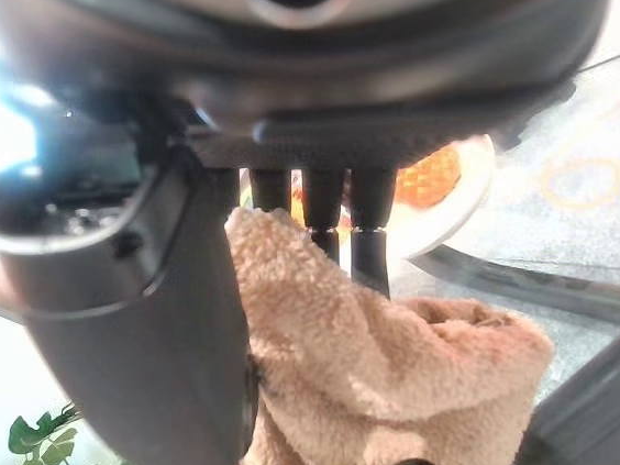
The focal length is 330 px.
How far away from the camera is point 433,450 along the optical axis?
79 millimetres

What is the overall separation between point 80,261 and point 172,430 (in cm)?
3.6

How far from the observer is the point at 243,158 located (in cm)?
7.4

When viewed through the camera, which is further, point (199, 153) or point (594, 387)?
point (594, 387)

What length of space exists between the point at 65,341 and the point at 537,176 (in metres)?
0.83

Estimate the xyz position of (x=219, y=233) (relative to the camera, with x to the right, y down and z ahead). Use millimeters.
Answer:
(-16, 0, 57)

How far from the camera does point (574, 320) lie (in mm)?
493

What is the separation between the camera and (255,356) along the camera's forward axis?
79 mm

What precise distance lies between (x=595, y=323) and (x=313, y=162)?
582mm

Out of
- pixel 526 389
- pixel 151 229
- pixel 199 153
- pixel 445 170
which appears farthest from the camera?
pixel 445 170

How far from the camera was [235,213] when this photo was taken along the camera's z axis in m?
0.09

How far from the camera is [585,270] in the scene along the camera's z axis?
52.2 cm

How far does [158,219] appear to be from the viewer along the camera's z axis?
45 mm

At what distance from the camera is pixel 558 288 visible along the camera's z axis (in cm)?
52.4

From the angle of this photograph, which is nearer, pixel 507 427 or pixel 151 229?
pixel 151 229

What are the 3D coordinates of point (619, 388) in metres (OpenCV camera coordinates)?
(0.196, 0.099, 0.213)

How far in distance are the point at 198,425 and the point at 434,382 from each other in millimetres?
55

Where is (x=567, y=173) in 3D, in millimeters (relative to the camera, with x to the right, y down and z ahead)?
(484, -111, 657)

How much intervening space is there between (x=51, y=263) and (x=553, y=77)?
78mm

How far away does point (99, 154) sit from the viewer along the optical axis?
4.5 cm

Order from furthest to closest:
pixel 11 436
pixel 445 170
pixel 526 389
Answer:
pixel 11 436
pixel 445 170
pixel 526 389

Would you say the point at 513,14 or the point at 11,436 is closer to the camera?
the point at 513,14
